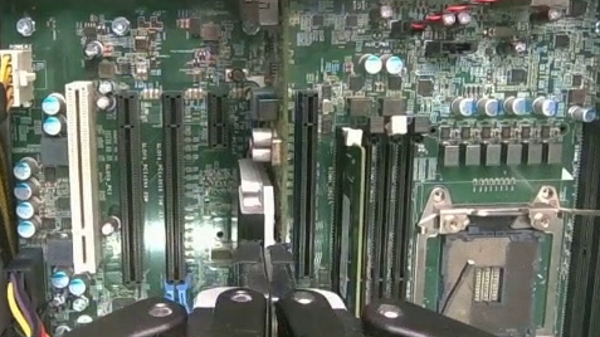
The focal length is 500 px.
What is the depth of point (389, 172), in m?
0.236
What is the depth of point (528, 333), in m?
0.254
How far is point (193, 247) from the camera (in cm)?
23.8
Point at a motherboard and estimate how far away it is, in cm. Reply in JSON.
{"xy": [411, 120], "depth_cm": 22.5}
